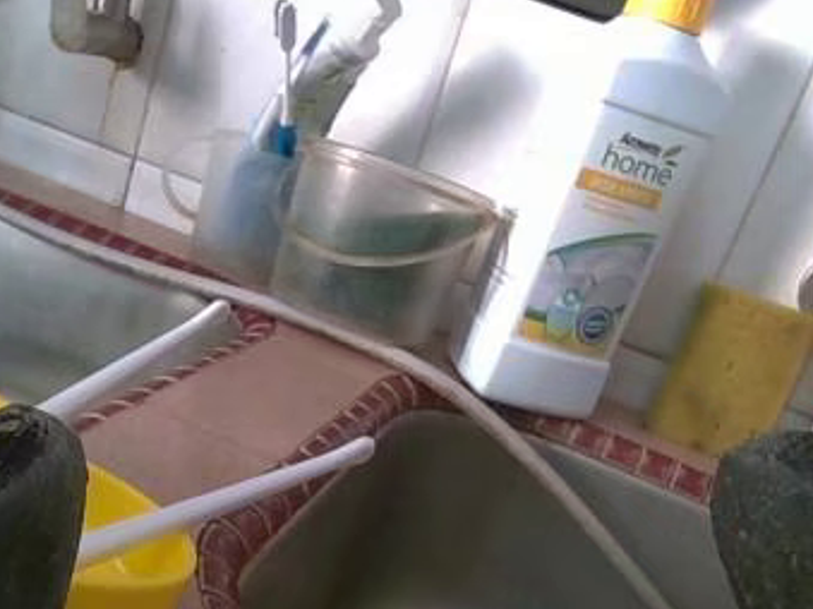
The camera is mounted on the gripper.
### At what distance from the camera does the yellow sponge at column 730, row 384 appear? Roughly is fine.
approximately 0.54m

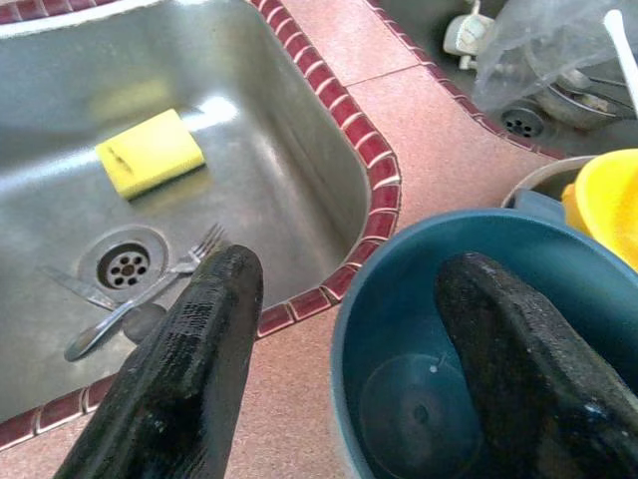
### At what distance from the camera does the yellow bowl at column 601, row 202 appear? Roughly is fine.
approximately 0.17m

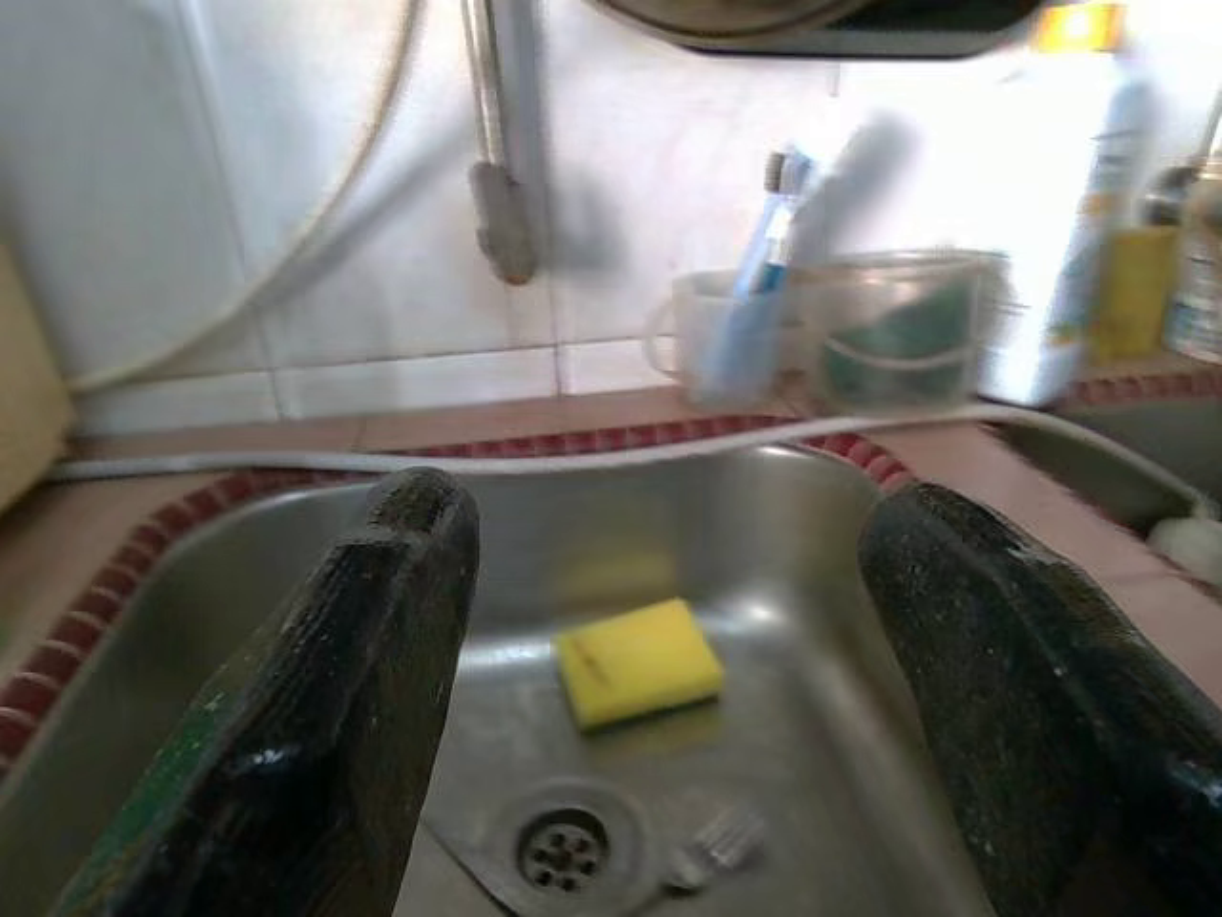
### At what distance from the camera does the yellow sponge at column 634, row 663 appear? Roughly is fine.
approximately 0.49m

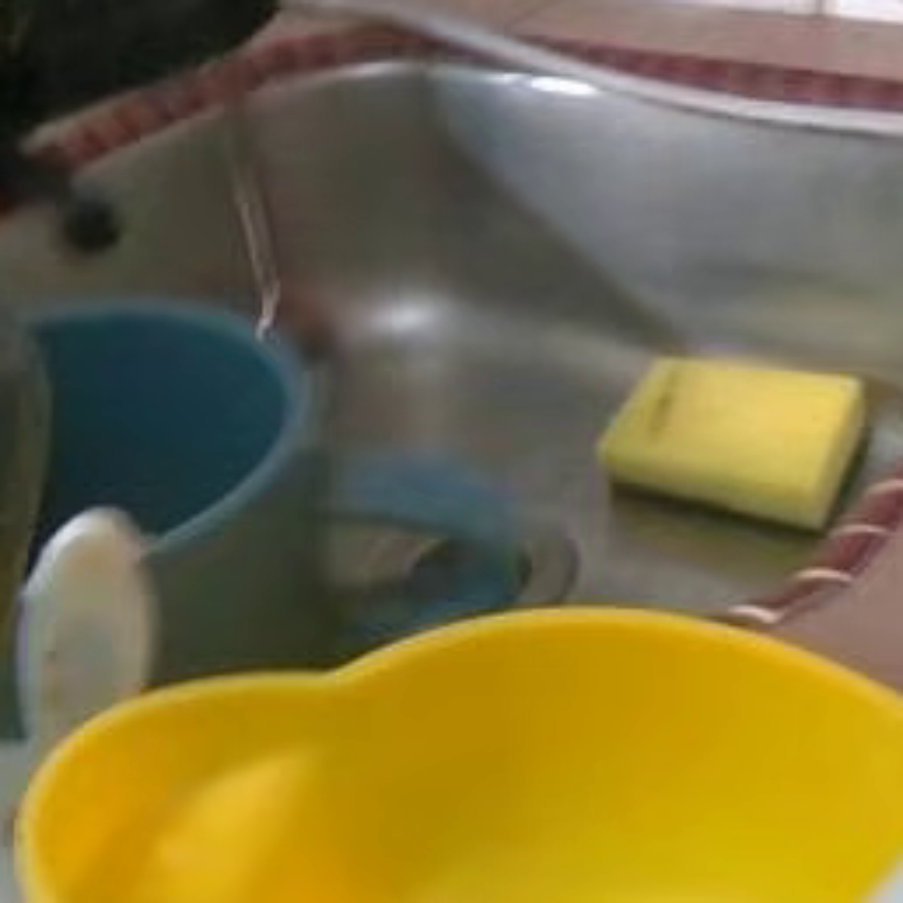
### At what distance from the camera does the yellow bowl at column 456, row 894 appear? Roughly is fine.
approximately 0.19m

